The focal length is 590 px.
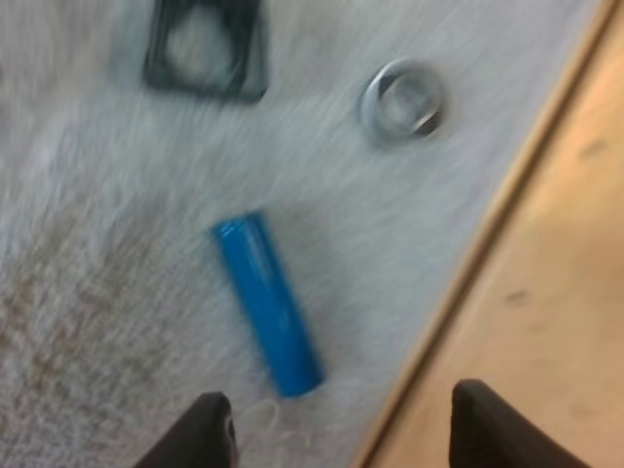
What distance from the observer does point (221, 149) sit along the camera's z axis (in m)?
0.216

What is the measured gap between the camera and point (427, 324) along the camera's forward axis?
23.1 cm

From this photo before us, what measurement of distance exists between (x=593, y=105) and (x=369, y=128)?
0.098 metres

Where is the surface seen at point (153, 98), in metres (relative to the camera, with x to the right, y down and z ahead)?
(-0.061, -0.052, 0.211)

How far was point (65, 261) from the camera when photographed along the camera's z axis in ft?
0.671

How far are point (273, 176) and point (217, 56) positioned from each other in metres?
0.047

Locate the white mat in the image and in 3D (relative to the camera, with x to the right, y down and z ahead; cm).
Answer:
[97,292], at (-7.8, 1.7, 20.6)

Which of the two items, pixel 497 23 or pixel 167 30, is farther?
pixel 497 23

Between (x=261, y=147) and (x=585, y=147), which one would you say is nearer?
(x=261, y=147)

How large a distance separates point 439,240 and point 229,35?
0.357ft

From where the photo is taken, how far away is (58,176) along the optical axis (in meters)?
0.204

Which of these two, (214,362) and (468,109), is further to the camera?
(468,109)

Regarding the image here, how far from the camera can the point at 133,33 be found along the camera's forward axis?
21.1 cm

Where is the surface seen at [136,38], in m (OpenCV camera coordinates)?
(-0.067, -0.073, 0.212)

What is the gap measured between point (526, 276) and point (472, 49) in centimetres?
9.3

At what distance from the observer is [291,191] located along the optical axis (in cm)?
22.1

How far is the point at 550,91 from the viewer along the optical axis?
0.803ft

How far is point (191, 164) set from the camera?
0.701 feet
